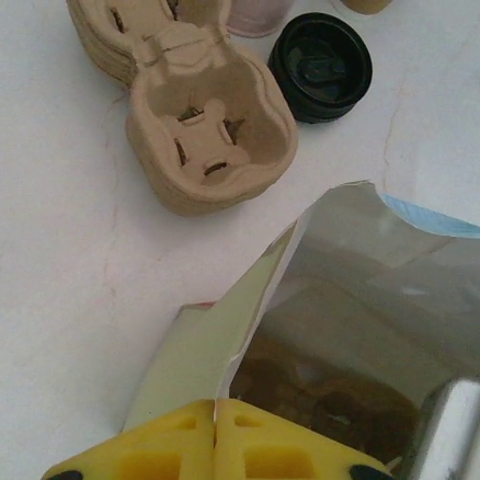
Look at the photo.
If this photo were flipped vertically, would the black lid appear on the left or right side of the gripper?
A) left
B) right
B)
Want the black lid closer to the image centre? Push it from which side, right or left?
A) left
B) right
B)
